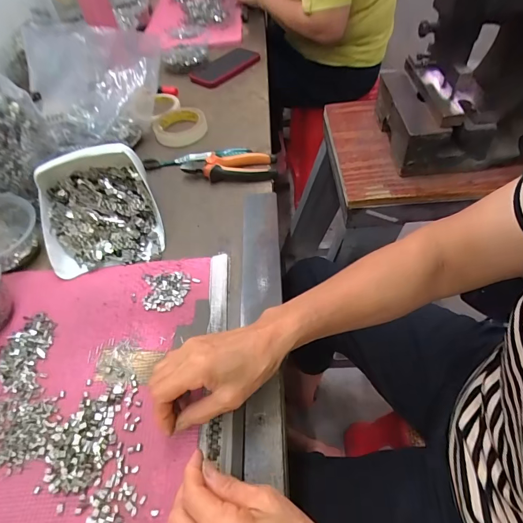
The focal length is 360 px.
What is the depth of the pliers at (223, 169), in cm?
58.5
